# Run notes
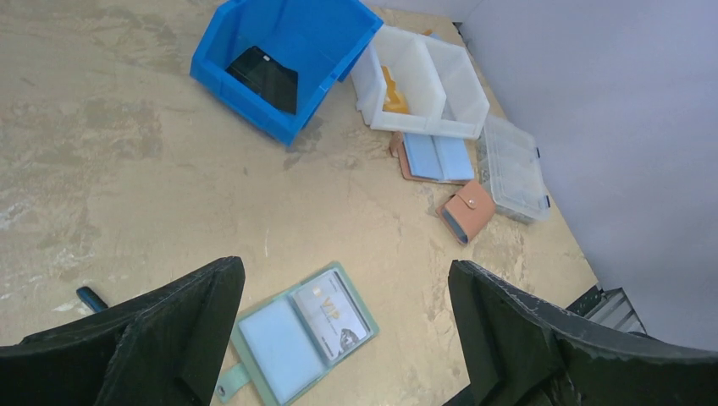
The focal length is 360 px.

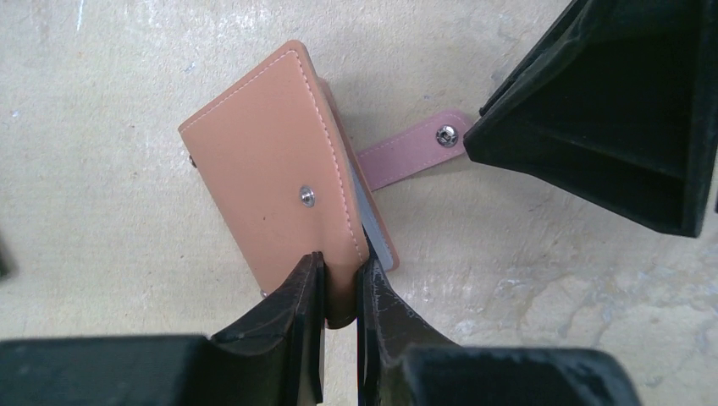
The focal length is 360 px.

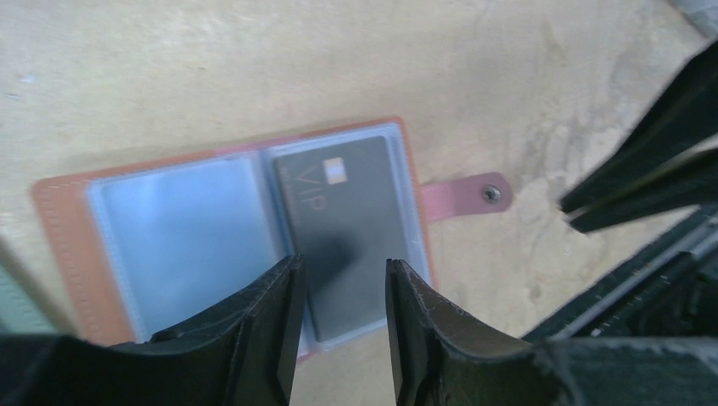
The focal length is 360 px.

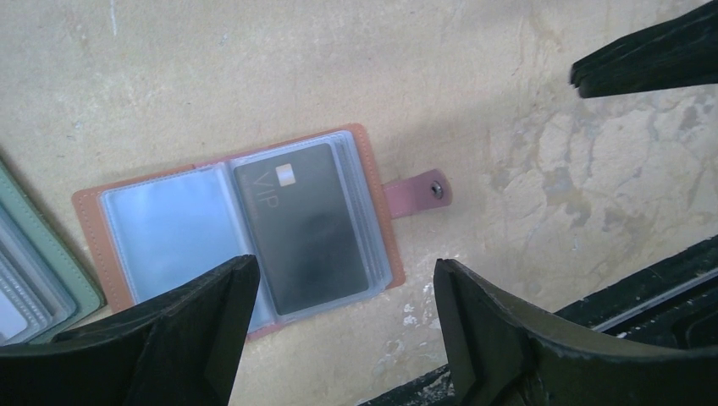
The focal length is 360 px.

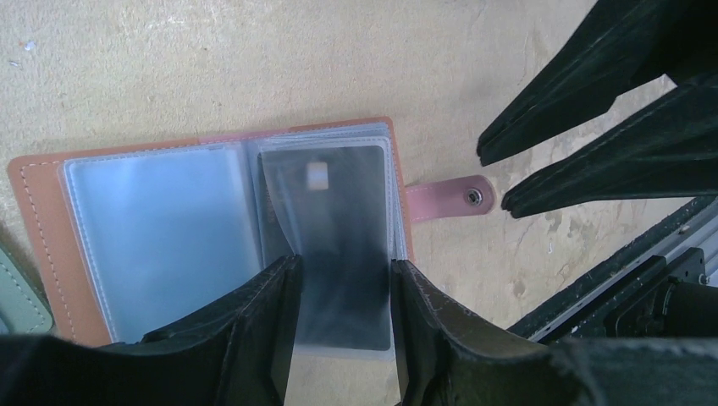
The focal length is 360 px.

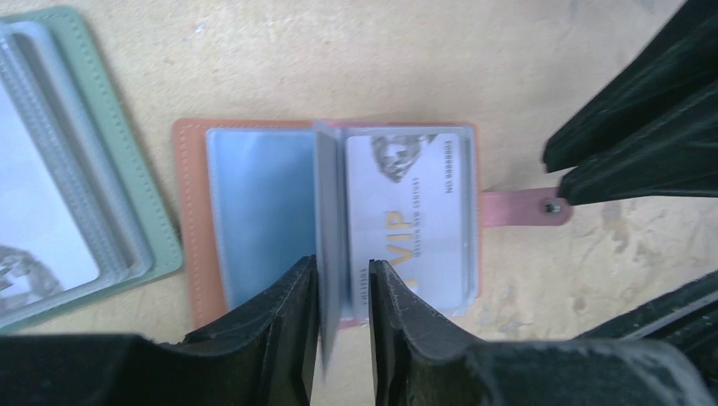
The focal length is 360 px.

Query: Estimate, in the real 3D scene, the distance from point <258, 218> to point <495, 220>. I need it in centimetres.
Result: approximately 14.5 cm
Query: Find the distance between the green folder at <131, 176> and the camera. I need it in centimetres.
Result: approximately 13.9 cm
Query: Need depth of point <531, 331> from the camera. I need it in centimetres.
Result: approximately 24.9 cm
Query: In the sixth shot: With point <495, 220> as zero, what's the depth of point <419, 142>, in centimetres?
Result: approximately -5.2 cm
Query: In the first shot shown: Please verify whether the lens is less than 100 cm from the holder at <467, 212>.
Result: yes
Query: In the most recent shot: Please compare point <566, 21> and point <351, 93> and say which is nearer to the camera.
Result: point <351, 93>
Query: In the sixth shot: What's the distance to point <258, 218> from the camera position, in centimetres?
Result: approximately 16.0 cm
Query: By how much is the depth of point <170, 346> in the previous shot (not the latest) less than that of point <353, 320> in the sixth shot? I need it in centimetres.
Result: 11.5 cm
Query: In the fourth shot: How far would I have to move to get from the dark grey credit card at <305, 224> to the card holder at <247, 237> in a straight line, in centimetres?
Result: approximately 3.2 cm
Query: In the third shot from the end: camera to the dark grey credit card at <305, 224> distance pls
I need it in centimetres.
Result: approximately 19.9 cm
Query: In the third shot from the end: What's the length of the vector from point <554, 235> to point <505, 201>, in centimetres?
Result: approximately 4.6 cm
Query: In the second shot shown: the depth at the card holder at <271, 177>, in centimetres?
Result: approximately 14.9 cm
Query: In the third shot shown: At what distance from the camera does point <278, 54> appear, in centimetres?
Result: approximately 16.8 cm
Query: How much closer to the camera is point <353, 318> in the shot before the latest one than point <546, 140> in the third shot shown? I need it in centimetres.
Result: 11.0 cm
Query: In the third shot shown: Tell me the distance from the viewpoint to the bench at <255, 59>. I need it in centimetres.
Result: approximately 16.3 cm
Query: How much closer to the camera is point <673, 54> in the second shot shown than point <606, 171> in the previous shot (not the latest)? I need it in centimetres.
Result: 2.8 cm
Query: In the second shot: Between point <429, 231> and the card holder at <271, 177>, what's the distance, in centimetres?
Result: approximately 8.6 cm
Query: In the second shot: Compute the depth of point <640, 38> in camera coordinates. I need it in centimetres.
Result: approximately 7.9 cm
